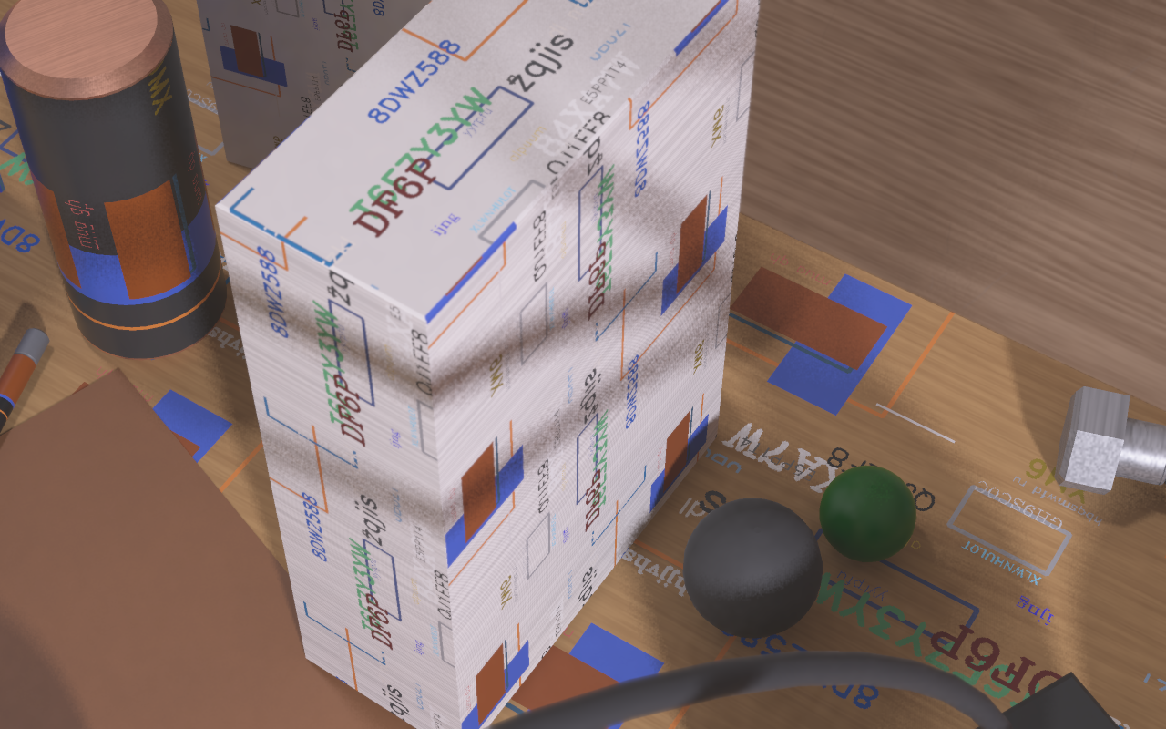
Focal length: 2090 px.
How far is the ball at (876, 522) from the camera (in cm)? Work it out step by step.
Actual span ≈ 3.0 cm
Opposite edges: (833, 479), (902, 548)
Span in pixels = √((902 - 833)² + (548 - 479)²) = 98 px
Distance = focal length · actual span / span in pixels = 2090 · 3.0 / 98 = 64.0 cm
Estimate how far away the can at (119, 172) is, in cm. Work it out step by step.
Actual span ≈ 5.2 cm
Opposite edges: (35, 190), (199, 156)
Span in pixels = √((199 - 35)² + (190 - 156)²) = 167 px
Distance = focal length · actual span / span in pixels = 2090 · 5.2 / 167 = 65.1 cm
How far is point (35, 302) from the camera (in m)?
0.731
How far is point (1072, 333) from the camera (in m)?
1.646
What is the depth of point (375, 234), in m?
0.472
